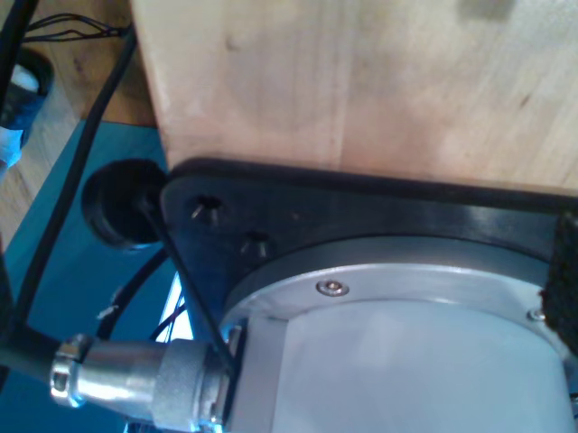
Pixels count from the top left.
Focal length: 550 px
Question: The surface at [397, 267] and the surface at [77, 217]: distance (mm)? Digits only.
Answer: 853

Question: I want to know how far the surface at [482, 51] is from the camera. (in mm) Digits only.
Answer: 94

Question: If I'm looking through this camera, how far away is the surface at [77, 217] (mm)? Digits only.
Answer: 893

Question: Find the real distance, not the image one, between the surface at [388, 173] and the surface at [482, 51]. (in mm) Digits only.
Answer: 33

Question: The surface at [397, 267] vs the surface at [543, 57]: is the first one farther from the camera? (Y/N)
Answer: Y

Question: What distance is the surface at [453, 129] from the camera at (mm)? Digits only.
Answer: 108

